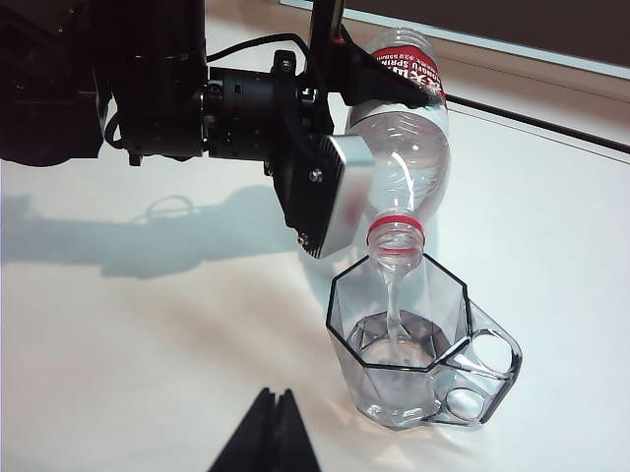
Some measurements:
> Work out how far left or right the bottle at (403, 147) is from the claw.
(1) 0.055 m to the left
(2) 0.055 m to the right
(2)
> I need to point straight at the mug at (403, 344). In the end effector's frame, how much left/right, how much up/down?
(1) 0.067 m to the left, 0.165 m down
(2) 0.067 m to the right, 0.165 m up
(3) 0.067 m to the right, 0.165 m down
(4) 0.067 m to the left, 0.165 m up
(3)
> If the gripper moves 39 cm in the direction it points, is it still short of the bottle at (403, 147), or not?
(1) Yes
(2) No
(2)
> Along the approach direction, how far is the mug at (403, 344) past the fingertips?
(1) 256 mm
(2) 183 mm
(2)
